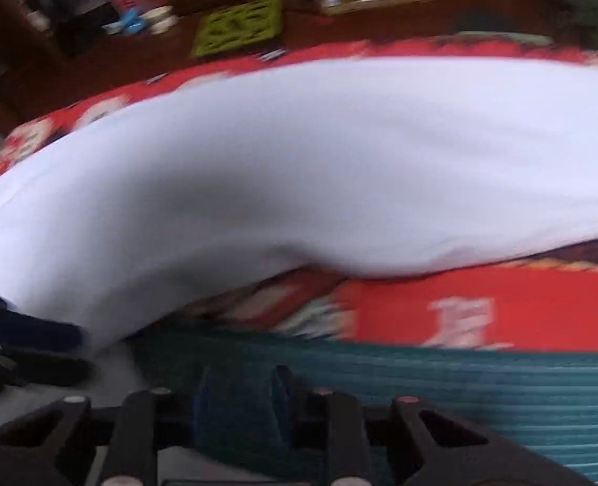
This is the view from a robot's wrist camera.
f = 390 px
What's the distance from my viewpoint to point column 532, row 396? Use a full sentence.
Relative to the camera, point column 532, row 396 sits at a depth of 17.1 centimetres.

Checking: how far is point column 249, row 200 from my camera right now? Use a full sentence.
The z-distance from the camera to point column 249, row 200 is 26.7 centimetres.

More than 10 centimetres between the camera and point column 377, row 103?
yep

